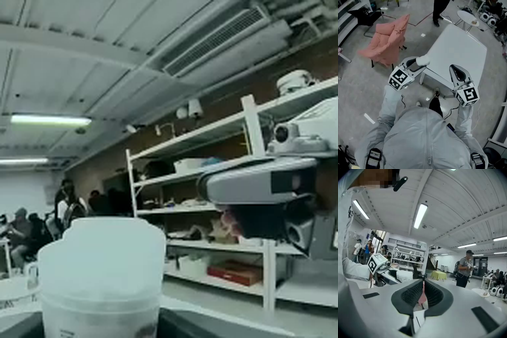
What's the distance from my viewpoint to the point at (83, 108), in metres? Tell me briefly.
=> Its depth is about 4.06 m.
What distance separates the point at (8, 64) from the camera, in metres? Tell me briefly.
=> Close to 2.28 m.
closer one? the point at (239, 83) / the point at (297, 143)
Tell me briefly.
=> Going with the point at (297, 143).
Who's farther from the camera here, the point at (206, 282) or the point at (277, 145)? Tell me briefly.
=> It would be the point at (206, 282).
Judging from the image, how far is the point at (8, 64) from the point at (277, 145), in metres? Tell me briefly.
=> They're about 3.11 m apart.
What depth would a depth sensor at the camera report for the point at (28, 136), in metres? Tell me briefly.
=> Estimated at 4.63 m.
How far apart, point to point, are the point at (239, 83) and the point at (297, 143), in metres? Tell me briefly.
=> About 3.34 m, straight-line.
